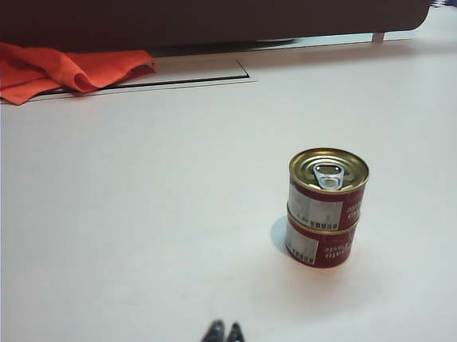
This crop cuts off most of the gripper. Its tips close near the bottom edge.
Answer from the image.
How much distance separates the camera from the gold lid near (330, 171)?
A. 0.094 meters
B. 0.241 meters
C. 0.387 meters
D. 0.151 meters

B

left or right for the gold lid near (330, 171)
A. right
B. left

A

